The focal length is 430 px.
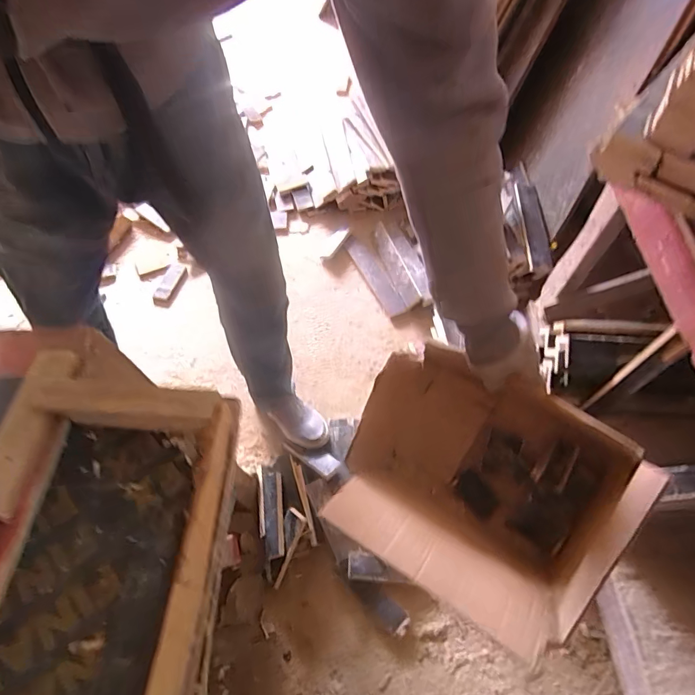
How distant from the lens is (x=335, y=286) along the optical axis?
1.451 metres

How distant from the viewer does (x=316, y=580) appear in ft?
3.132

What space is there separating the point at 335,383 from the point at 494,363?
791 millimetres

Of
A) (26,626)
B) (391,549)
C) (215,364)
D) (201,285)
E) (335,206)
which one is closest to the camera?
(26,626)

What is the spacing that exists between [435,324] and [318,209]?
68.4 centimetres

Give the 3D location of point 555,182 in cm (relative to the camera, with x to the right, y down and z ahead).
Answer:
(64.7, -51.4, 132.5)

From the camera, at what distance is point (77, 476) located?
468mm

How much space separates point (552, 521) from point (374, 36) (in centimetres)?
61.0

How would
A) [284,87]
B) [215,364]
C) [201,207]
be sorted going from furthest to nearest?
[284,87] → [215,364] → [201,207]

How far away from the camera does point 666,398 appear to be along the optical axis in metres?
0.996

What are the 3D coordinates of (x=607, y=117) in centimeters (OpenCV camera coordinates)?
(71.9, -63.6, 117.8)

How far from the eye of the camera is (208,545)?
0.417 metres

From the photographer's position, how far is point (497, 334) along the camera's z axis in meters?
0.499

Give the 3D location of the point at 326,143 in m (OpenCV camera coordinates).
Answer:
(-0.087, -0.825, 1.722)

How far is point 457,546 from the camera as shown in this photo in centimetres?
54.8

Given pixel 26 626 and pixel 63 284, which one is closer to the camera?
pixel 26 626

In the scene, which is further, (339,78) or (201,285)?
(339,78)

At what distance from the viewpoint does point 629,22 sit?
1.077 metres

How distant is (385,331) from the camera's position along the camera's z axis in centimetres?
133.6

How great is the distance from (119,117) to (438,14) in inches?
13.77

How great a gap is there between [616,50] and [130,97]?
126.5 centimetres

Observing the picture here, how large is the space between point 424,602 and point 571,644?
1.003 feet

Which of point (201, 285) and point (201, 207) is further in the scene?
point (201, 285)
